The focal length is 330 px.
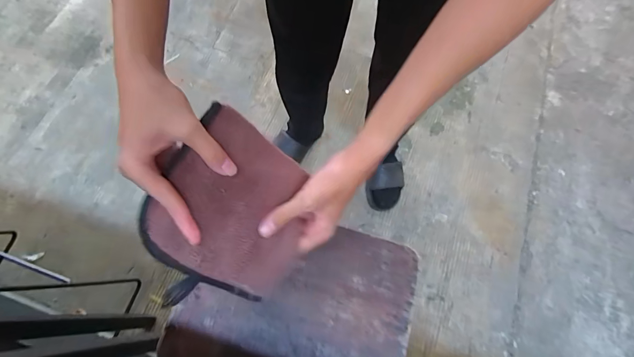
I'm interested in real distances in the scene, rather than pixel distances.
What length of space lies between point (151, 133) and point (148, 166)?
0.028m

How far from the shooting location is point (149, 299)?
0.905 metres

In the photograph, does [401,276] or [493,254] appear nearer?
[401,276]

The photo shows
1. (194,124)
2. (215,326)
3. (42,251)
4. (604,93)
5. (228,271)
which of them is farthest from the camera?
(604,93)

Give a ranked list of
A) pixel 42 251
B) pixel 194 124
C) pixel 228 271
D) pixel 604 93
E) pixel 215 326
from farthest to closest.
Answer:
pixel 604 93
pixel 42 251
pixel 215 326
pixel 228 271
pixel 194 124

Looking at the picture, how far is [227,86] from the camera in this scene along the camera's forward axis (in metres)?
1.164

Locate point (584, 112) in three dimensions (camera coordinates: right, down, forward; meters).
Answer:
(0.963, -0.238, 1.175)

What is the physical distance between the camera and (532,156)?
1.080 meters

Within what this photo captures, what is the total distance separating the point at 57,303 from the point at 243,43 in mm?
1023

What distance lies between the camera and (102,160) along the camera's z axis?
1.053 metres

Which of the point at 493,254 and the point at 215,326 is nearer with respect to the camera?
the point at 215,326

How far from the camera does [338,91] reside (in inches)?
45.37

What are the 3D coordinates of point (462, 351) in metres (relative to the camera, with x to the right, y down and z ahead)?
(0.384, 0.458, 0.863)

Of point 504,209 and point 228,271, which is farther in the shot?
point 504,209

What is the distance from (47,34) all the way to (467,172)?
1.623 meters

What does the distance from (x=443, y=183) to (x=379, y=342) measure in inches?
29.11

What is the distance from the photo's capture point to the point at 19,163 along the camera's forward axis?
1.044 m

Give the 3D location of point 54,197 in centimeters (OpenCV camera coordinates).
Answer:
(-81.0, 5.9, 100.6)

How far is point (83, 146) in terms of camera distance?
1078mm

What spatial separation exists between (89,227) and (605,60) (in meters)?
1.936

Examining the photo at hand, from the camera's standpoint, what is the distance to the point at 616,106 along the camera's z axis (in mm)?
1176

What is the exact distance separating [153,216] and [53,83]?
1248mm

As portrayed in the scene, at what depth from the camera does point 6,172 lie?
1.050 meters
